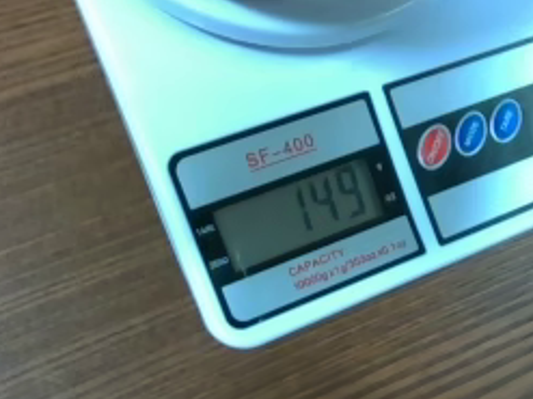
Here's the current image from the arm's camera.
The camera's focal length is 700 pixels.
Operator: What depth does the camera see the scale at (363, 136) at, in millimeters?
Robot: 223 mm
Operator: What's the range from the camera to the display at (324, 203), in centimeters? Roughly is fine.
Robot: 22 cm
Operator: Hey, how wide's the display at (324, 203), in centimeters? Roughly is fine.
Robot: 2 cm
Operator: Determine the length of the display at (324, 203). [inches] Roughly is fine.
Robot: 2 in
